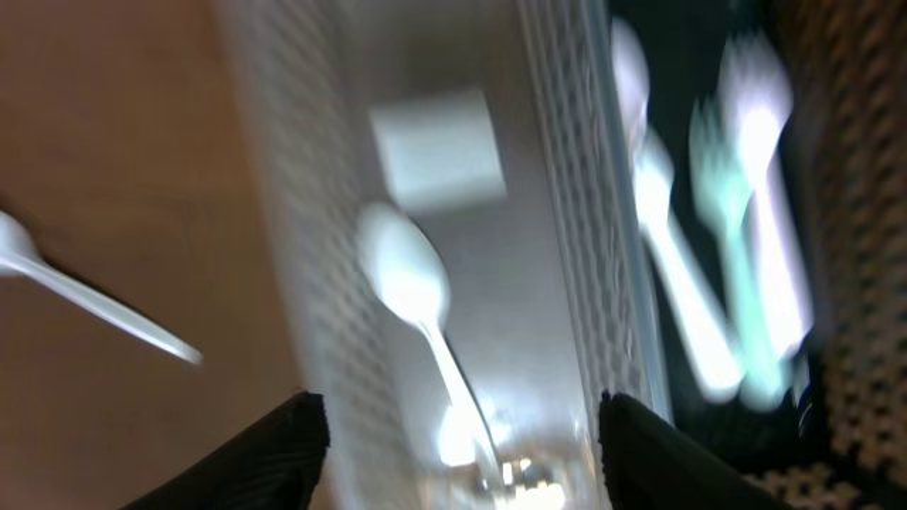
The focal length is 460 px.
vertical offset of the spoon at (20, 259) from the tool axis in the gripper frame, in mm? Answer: You'd move 39 mm down.
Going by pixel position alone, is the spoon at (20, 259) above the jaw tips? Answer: Yes.
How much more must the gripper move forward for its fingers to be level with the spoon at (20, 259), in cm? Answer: It's 15.0 cm.
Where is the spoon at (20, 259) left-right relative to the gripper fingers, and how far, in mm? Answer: That's 237 mm left.
